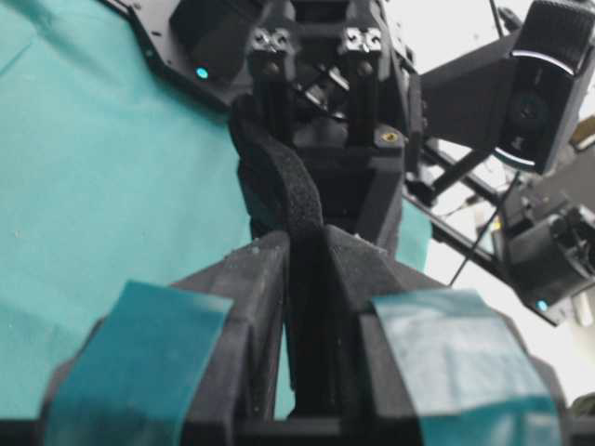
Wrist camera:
Along the viewing direction, how far away is the spot at pixel 210,196?
Approx. 51.9 cm
Q: distance between the spot at pixel 167,49 and the spot at pixel 58,310?
Approx. 31.5 cm
What's the range from the camera to the spot at pixel 167,183?
Approx. 49.6 cm
Work out how far the spot at pixel 167,49 is from the camera's viewpoint.
Approx. 58.7 cm
Checking: how far is the spot at pixel 58,310 from my camera right now?
Approx. 36.9 cm
What distance is the spot at pixel 55,243 from the camera at?
Approx. 39.6 cm
